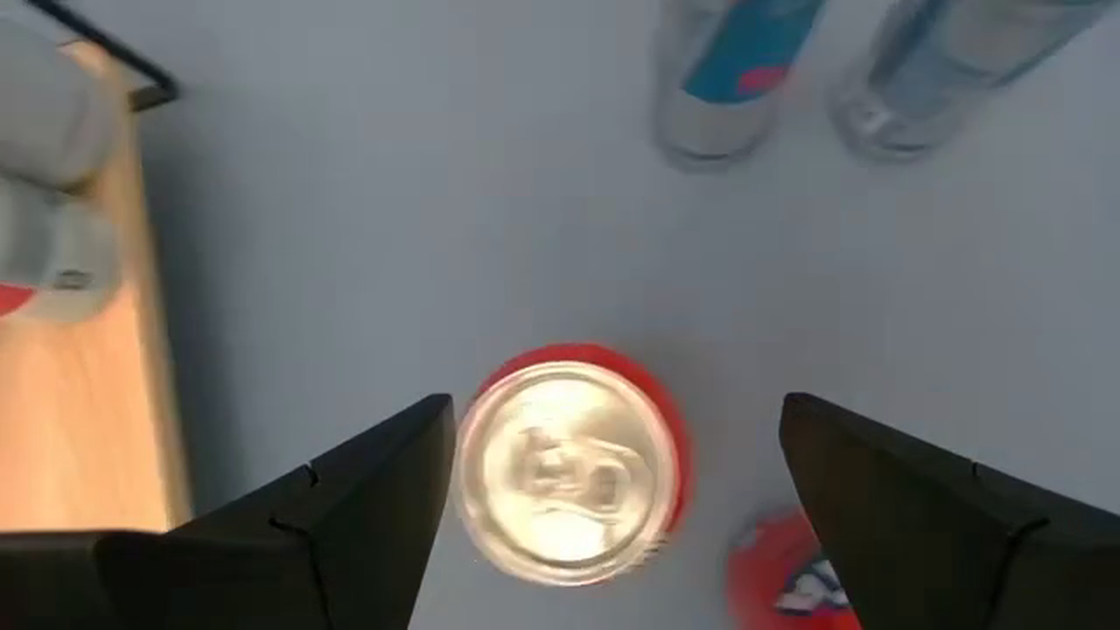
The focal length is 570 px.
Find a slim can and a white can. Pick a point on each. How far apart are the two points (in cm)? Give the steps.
Slim can: pixel (573, 473), depth ≈ 13.5 cm
White can: pixel (56, 104), depth ≈ 22.7 cm
Offset in the image plane ≈ 24.2 cm
Depth offset = 22.7 - 13.5 = 9.2 cm
Straight-line distance = √(offset in the image plane² + depth offset²) = √(24.2² + 9.2²) = 25.9 cm
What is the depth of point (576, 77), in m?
0.284
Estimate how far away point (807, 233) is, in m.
0.261
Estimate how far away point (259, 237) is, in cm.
29.2
